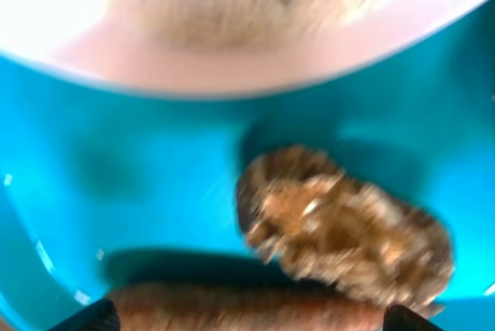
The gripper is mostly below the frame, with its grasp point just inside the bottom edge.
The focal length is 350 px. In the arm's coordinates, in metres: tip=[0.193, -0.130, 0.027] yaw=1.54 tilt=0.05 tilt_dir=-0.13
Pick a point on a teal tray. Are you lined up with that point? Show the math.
Teal tray: pixel (72, 177)
Where the gripper would land: (250, 237)
Offset right in the picture ≈ -0.060 m
Offset up in the picture ≈ 0.024 m
Picture right, in the arm's axes = (cos(yaw), sin(yaw)) = (cos(1.54), sin(1.54)) = (0.031, 1.000)
Picture up, in the arm's axes = (-sin(yaw), cos(yaw)) = (-1.000, 0.031)
Move = offset right * picture right + offset up * picture up = -0.060 * (0.031, 1.000) + 0.024 * (-1.000, 0.031) = (-0.026, -0.059) m
New position = tip + move = (0.193, -0.130) + (-0.026, -0.059) = (0.167, -0.189) m
Distance to move = sqrt((-0.026)^2 + (-0.059)^2) = 0.064 m
Lined up (within 0.02 m)? 0.064 >= 0.02, so no
